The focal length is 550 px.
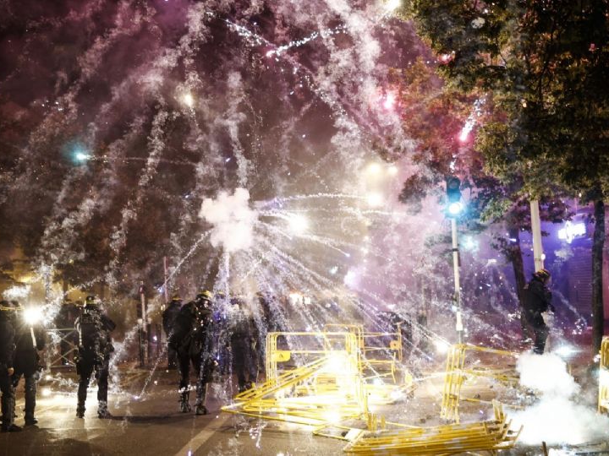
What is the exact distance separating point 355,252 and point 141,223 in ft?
93.5

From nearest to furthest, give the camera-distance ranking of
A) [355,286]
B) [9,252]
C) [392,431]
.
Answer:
[392,431] < [9,252] < [355,286]

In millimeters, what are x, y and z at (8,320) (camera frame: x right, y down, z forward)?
(-4673, 1461, 8544)

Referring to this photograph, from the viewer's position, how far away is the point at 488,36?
8.11 m

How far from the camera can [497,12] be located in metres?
7.85

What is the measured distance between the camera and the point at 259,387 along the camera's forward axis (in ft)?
30.3

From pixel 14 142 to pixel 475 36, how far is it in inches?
740

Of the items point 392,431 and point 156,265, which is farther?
point 156,265

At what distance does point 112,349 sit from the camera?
974 cm

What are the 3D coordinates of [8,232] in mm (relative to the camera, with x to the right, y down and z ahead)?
(-12119, 193, 22157)

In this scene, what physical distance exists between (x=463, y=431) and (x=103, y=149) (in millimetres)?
20893

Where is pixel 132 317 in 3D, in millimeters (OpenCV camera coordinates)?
(-8507, 4454, 26941)

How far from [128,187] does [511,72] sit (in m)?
18.7

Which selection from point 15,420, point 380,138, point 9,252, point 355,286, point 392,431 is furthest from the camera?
point 355,286

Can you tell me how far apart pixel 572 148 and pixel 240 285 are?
3069cm

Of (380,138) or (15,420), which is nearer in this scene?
(15,420)

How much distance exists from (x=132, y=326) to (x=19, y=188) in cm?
863

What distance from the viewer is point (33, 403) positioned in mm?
8708

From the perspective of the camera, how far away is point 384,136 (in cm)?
1739

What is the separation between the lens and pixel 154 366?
51.5 feet

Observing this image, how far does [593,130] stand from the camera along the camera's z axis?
7951 mm

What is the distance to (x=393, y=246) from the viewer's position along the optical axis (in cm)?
4326

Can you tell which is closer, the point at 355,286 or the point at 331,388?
the point at 331,388
